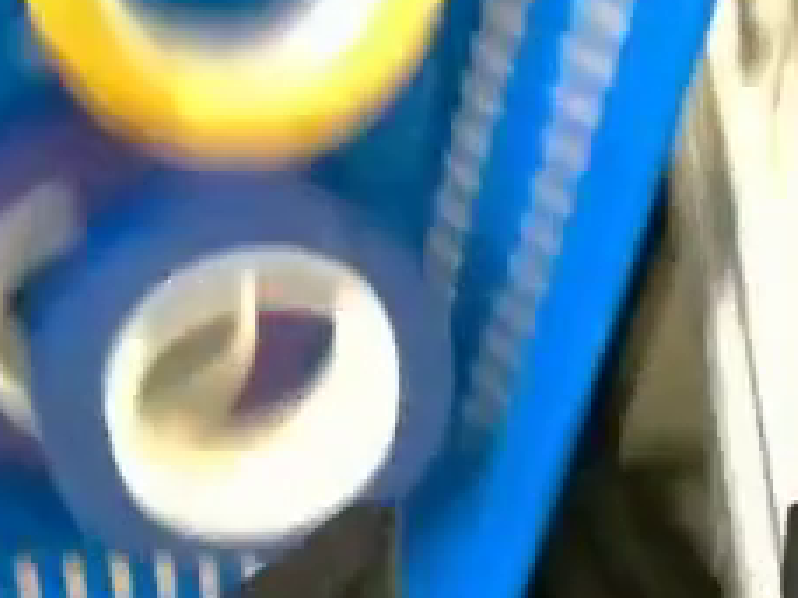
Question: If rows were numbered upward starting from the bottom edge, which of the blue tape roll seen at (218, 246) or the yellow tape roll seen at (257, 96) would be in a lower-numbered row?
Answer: the blue tape roll

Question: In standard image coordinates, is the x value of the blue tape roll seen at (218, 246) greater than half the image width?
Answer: no

